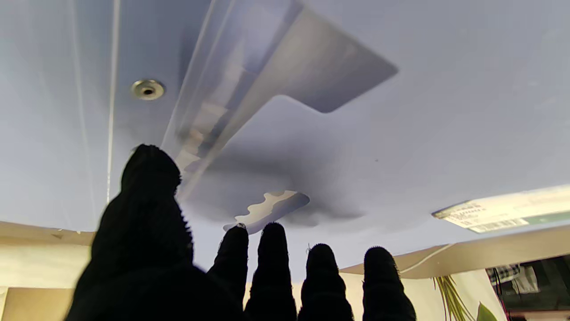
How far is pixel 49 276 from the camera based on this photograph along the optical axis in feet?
1.176

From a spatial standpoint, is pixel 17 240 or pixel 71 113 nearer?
pixel 71 113

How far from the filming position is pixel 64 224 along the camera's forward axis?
0.773 ft

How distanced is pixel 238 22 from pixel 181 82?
1.40 inches

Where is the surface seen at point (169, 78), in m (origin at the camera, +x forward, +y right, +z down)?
(0.098, -0.043, -0.035)

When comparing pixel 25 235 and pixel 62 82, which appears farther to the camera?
pixel 25 235

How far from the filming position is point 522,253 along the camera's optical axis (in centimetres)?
33.0

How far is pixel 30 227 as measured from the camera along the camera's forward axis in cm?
30.9

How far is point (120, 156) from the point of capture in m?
0.144

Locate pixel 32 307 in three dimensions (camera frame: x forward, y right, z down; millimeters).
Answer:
(335, -343, 201)

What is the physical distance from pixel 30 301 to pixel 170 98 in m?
0.442

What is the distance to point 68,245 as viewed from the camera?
1.228 feet

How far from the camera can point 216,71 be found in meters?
0.094

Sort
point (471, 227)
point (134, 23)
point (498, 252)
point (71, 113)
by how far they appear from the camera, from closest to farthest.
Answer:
1. point (134, 23)
2. point (71, 113)
3. point (471, 227)
4. point (498, 252)

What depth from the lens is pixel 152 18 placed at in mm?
78

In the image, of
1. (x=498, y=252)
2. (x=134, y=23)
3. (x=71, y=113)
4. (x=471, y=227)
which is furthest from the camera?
(x=498, y=252)

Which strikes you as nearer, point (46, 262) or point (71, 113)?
point (71, 113)

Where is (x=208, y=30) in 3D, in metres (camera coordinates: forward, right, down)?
(0.082, -0.023, -0.045)

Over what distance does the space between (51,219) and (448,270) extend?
22.78 inches

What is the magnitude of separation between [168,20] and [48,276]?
466 mm

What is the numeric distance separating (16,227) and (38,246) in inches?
3.30

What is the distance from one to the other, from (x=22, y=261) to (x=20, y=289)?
0.040 metres

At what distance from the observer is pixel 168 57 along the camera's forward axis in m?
0.090
